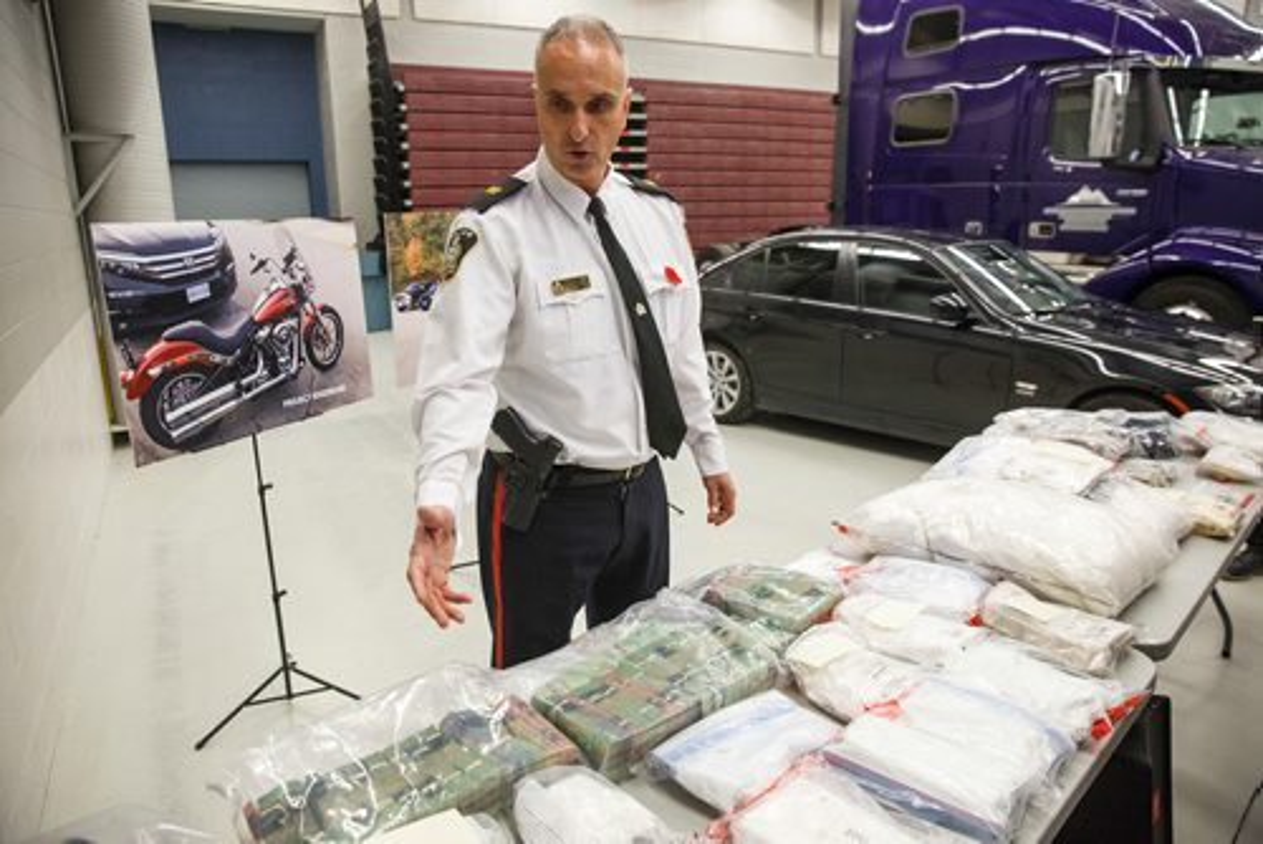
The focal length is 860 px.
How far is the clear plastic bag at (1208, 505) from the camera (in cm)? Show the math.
Edges: (1163, 489), (1250, 507)
Real size ≈ 17.4 cm
Size in pixels = √((1250 − 1163)² + (507 − 489)²) = 89 px
Depth = focal length × real size / size in pixels = 860 × 17.4 / 89 = 168.1 cm
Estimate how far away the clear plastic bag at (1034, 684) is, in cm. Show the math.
Edges: (965, 647), (1104, 715)
Real size ≈ 19.8 cm
Size in pixels = √((1104 − 965)² + (715 − 647)²) = 155 px
Depth = focal length × real size / size in pixels = 860 × 19.8 / 155 = 109.9 cm
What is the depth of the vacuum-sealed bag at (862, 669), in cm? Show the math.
Edges: (793, 641), (897, 698)
Real size ≈ 15.6 cm
Size in pixels = √((897 − 793)² + (698 − 641)²) = 119 px
Depth = focal length × real size / size in pixels = 860 × 15.6 / 119 = 112.7 cm
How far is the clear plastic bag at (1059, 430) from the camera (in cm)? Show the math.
Edges: (995, 416), (1130, 447)
Real size ≈ 33.3 cm
Size in pixels = √((1130 − 995)² + (447 − 416)²) = 139 px
Depth = focal length × real size / size in pixels = 860 × 33.3 / 139 = 206.0 cm
